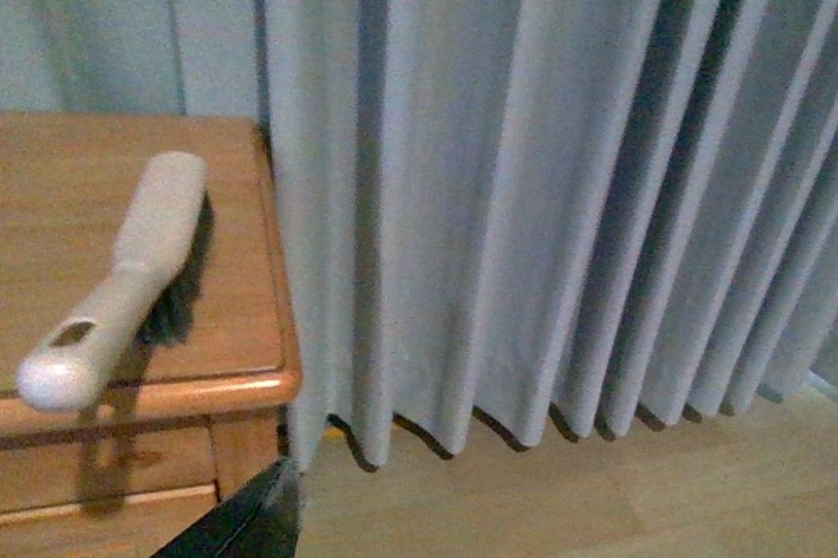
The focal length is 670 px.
- TCP correction for the light wooden nightstand: left 267 millimetres, down 212 millimetres
- Euclidean distance to the brush from fingertips: 270 millimetres
